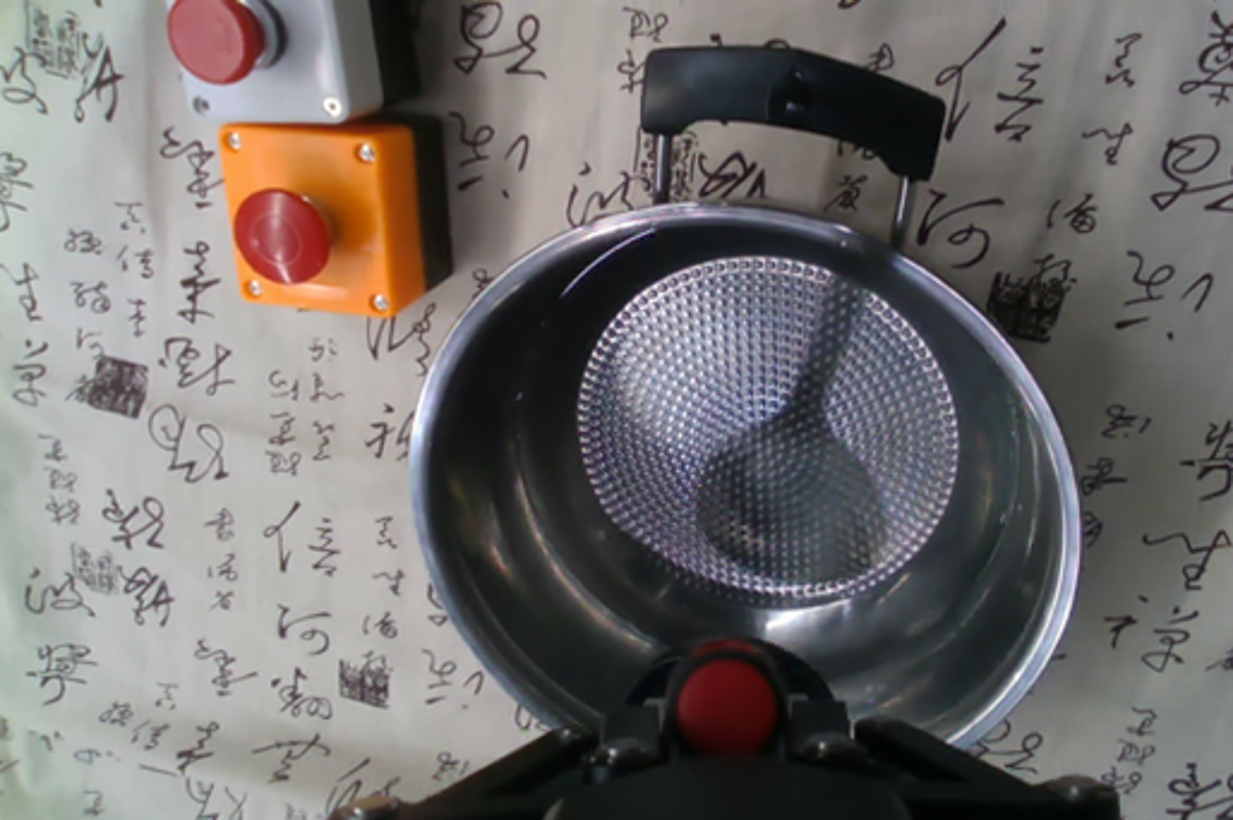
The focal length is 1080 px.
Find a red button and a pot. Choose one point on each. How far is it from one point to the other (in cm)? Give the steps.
Red button: pixel (255, 49), depth ≈ 41.0 cm
Pot: pixel (449, 480), depth ≈ 48.5 cm
Gap across the image ≈ 17.4 cm
Depth gap = 48.5 - 41.0 = 7.5 cm
Total distance = sqrt(gap across the image^2 + depth gap^2) = sqrt(17.4^2 + 7.5^2) = 18.9 cm
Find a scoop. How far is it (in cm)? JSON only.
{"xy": [792, 519], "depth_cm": 54.5}
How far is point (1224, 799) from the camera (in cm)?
57.5
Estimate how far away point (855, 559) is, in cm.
54.5
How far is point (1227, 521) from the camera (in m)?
0.512
